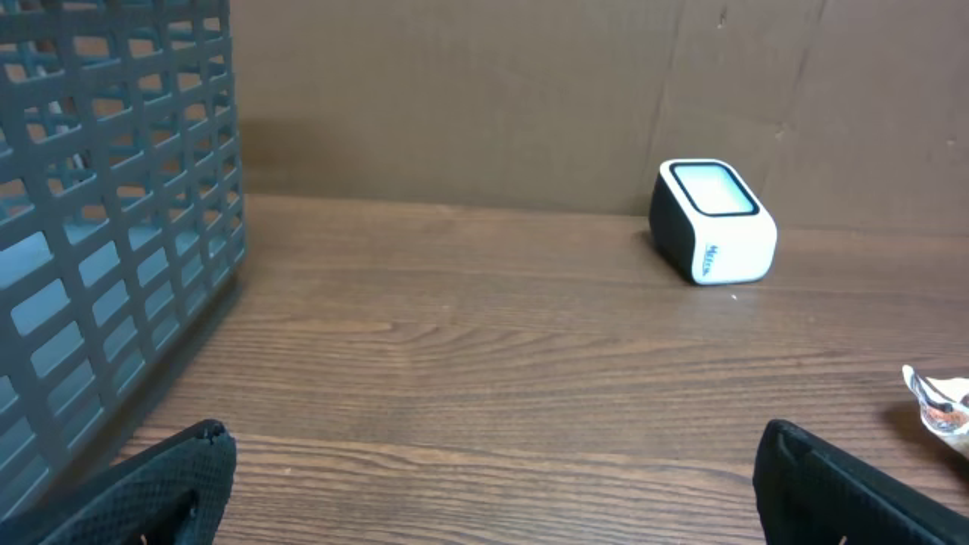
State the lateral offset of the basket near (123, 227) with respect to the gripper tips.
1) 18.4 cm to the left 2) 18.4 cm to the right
1
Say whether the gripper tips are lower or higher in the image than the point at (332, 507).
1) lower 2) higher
2
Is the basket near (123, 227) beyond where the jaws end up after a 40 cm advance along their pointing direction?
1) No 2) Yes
1
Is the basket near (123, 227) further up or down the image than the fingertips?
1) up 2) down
1
